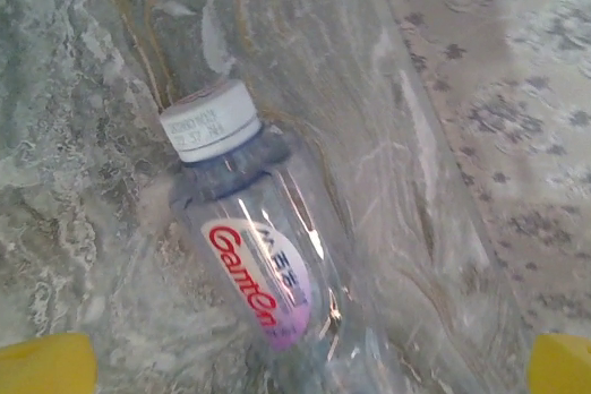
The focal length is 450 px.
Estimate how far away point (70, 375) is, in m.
0.086
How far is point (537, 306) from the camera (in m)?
0.453
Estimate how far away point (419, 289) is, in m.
0.311
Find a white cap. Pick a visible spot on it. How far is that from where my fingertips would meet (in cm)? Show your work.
Where the fingertips would meet: pixel (309, 358), depth ≈ 9.3 cm
White cap: pixel (215, 119), depth ≈ 14.5 cm
Ahead = object depth - fingertip depth = 14.5 - 9.3 = 5.2 cm
Right of the fingertips ≈ -3.0 cm
Down from the fingertips ≈ -5.8 cm
Straight-line distance = √(ahead² + right² + down²) = √(5.2² + (-3.0)² + (-5.8)²) = 8.3 cm
